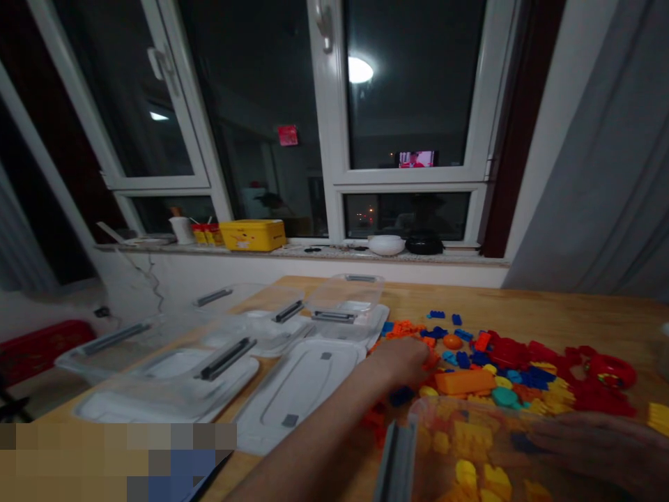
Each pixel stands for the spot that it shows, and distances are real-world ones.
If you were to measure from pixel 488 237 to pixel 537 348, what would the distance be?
459 millimetres

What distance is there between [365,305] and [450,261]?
375 mm

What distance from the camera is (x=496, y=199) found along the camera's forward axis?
643 millimetres

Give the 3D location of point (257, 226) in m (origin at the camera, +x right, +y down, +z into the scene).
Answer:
(-0.293, -0.129, 0.944)

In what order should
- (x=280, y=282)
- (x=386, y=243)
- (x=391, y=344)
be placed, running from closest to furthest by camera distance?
1. (x=391, y=344)
2. (x=386, y=243)
3. (x=280, y=282)

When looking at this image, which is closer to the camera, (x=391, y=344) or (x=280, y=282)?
(x=391, y=344)

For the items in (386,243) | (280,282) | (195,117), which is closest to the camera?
(386,243)

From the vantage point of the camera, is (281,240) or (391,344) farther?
(281,240)

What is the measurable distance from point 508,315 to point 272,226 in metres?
0.928

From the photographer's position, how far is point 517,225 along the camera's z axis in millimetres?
634

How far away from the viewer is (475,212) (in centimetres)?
78.5

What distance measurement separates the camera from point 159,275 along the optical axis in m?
1.245

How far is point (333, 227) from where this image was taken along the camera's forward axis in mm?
1003

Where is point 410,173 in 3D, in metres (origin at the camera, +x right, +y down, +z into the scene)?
(0.284, -0.383, 0.796)

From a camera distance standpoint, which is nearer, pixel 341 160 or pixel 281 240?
pixel 341 160

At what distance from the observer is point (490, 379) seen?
33.7cm

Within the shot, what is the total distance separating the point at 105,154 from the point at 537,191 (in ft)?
6.129

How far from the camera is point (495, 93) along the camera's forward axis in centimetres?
62.8

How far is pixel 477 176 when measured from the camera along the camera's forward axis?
725 millimetres

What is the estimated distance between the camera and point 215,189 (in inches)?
43.62

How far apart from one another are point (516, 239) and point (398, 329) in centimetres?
55.5

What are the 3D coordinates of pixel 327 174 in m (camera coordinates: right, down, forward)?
(-0.021, -0.412, 0.919)

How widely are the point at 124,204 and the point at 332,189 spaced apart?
1.118 meters
